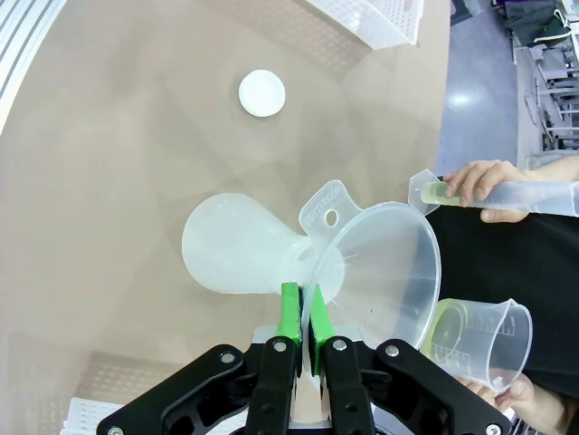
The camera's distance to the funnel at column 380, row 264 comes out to 7.3 inches.
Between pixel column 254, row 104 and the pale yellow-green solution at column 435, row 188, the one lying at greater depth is the pale yellow-green solution at column 435, row 188.
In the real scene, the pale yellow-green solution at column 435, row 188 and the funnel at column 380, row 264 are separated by 10.7 inches, point to point.
